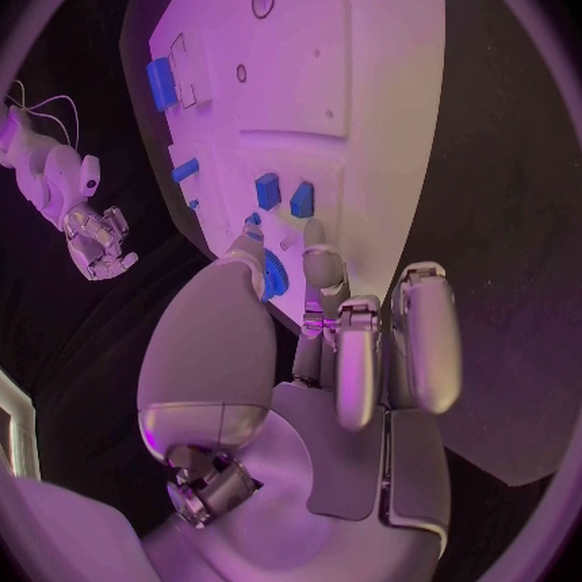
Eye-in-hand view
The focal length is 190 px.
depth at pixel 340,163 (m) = 0.110
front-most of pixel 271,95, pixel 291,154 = pixel 271,95
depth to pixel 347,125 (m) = 0.091
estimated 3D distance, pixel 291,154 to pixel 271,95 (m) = 0.040
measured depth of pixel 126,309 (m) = 0.757
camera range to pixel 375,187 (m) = 0.105
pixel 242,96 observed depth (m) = 0.116
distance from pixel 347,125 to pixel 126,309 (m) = 1.143
